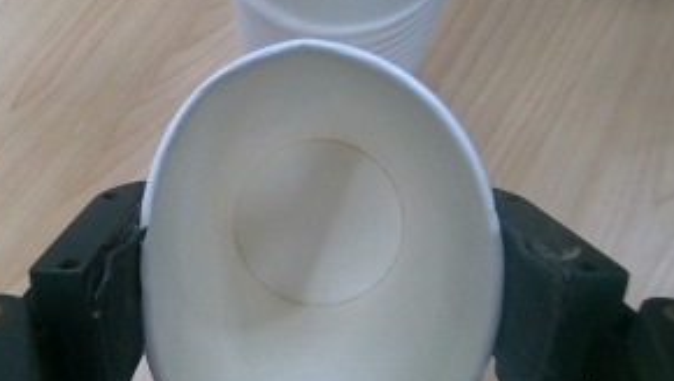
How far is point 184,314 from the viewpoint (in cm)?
9.7

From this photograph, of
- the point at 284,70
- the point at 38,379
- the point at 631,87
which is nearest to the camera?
the point at 38,379

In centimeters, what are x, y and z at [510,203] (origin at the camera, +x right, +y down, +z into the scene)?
(3.2, 0.3, 10.0)

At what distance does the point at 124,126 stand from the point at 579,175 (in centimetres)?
21.6

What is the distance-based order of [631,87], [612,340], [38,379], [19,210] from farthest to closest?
[631,87], [19,210], [612,340], [38,379]

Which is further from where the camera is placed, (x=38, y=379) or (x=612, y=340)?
(x=612, y=340)

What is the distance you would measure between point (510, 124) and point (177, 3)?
0.179 metres

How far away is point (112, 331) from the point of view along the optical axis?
0.074 meters

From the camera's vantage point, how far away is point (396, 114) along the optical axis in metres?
0.104

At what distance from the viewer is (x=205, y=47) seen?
256mm

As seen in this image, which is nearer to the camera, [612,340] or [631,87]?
[612,340]

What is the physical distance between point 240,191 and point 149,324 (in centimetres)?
4.5

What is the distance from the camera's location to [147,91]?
0.246 metres

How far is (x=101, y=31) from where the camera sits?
25.5 centimetres

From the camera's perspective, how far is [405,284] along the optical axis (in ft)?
0.391

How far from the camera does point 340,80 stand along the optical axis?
0.100m

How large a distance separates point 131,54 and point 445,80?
0.519 ft

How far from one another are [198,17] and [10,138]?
114 millimetres

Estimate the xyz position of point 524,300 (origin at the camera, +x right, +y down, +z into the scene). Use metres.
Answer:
(0.030, 0.018, 0.086)

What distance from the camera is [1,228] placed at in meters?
0.221

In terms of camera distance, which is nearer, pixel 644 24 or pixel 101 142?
pixel 101 142

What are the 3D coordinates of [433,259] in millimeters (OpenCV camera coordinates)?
(20, 15, 111)

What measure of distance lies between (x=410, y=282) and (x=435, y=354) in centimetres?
2.1
